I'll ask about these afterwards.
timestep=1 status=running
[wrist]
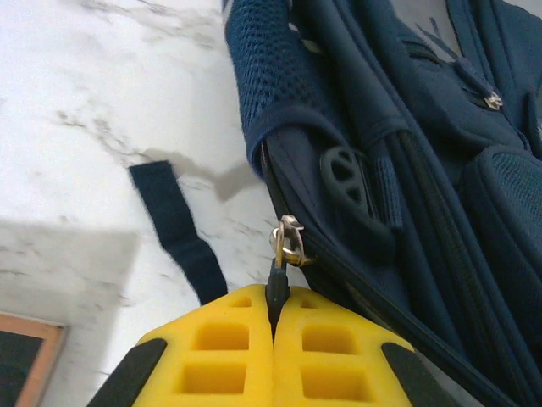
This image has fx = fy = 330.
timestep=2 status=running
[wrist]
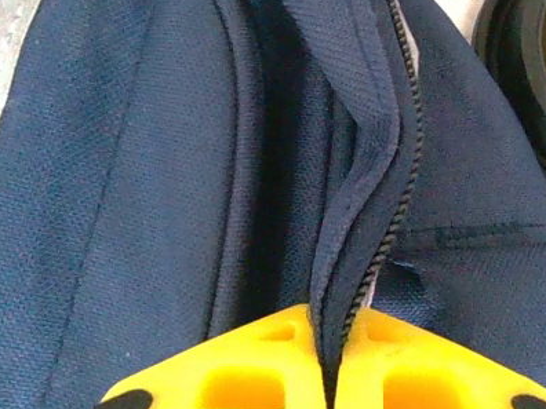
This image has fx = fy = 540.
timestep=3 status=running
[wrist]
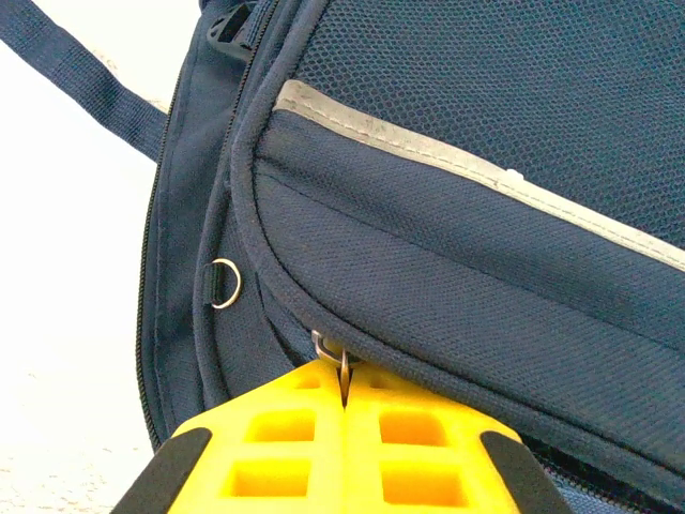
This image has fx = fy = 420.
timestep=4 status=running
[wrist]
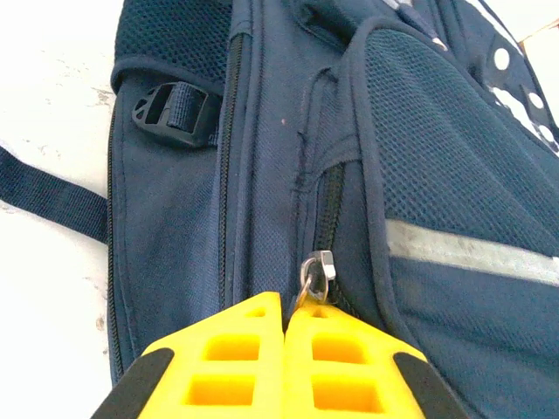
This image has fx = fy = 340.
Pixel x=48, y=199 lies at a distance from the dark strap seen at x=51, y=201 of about 0.2 centimetres.
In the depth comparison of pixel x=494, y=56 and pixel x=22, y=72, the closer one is pixel x=22, y=72.
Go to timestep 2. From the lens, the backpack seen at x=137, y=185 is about 10.3 centimetres away.
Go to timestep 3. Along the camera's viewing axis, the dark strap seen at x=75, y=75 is 20.7 centimetres out.
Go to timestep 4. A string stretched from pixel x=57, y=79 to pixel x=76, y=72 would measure 1.2 centimetres.
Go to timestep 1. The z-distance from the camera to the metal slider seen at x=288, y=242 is 8.0 centimetres.
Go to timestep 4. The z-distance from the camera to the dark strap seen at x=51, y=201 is 19.2 centimetres.
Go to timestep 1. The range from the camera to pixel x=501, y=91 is 21.2 centimetres.
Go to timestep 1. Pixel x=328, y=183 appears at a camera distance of 9.3 centimetres.
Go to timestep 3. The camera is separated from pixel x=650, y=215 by 9.9 centimetres.
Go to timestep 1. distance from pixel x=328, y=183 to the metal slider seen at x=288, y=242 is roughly 2.3 centimetres
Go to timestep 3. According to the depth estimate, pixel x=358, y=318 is 8.0 centimetres from the camera.
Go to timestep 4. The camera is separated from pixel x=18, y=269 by 18.1 centimetres.
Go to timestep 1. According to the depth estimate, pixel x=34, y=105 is 19.0 centimetres from the camera.
